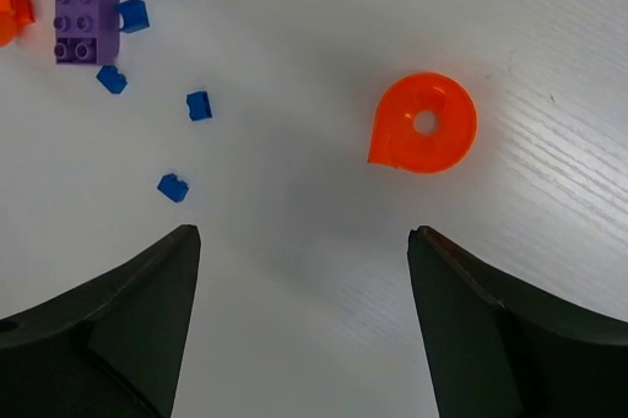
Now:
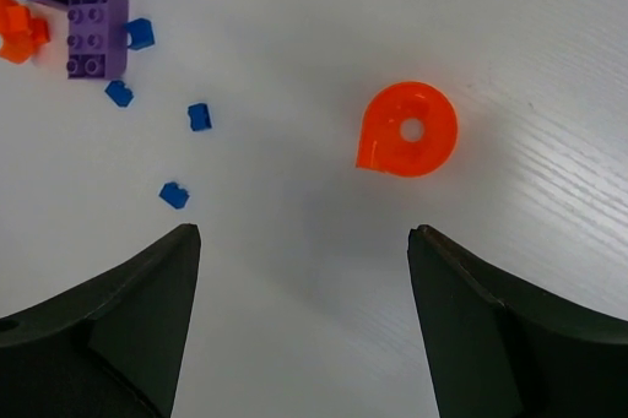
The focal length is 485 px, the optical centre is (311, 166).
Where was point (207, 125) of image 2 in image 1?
[208, 114]
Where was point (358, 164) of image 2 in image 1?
[370, 160]
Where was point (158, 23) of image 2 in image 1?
[153, 4]
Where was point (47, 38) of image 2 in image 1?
[31, 19]
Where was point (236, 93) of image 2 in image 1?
[238, 81]
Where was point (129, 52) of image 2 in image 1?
[121, 35]
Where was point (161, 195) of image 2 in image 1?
[159, 188]
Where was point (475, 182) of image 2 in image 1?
[491, 177]
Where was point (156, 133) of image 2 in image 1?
[152, 122]
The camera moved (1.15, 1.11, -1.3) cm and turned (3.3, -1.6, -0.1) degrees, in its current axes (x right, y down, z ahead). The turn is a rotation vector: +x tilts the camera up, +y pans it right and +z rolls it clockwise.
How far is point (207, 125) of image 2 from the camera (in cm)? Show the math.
In image 1: (208, 114)
Lens distortion: small
Without the rotation = (208, 114) rotated by (-3.3, 1.6, 0.1) degrees = (223, 142)
Shift in y = 142 - 125 = 17 px
Pixels from centre = 142 - 166 = -24 px
Depth = (focal length * move down - pixels from centre * move ahead) / shift = (485 * 1.11 - (-24) * (-1.3)) / 17 = (538.35 - 31.2) / 17 = 507.15 / 17 = 29.8 cm
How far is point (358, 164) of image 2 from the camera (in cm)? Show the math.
In image 1: (370, 160)
Lens distortion: small
Without the rotation = (370, 160) rotated by (-3.3, 1.6, 0.1) degrees = (384, 188)
Shift in x = 384 - 358 = 26 px
Pixels from centre = 384 - 311 = 73 px
Depth = (focal length * move right - pixels from centre * move ahead) / shift = (485 * 1.15 - 73 * (-1.3)) / 26 = (557.75 - (-94.9)) / 26 = 652.65 / 26 = 25.1 cm
